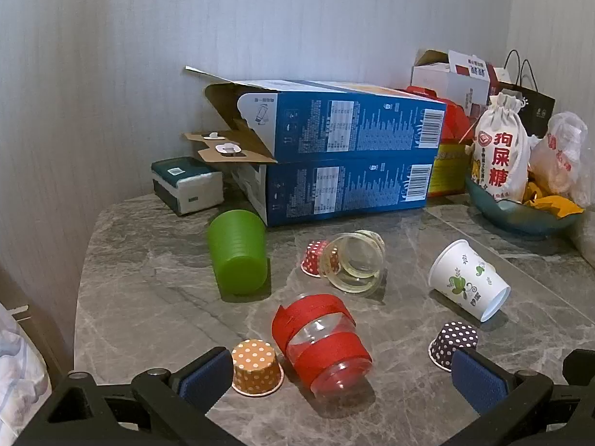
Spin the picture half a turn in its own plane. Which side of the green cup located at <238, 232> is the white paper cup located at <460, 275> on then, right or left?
Left
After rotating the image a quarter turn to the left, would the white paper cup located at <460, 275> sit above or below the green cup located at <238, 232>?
Above
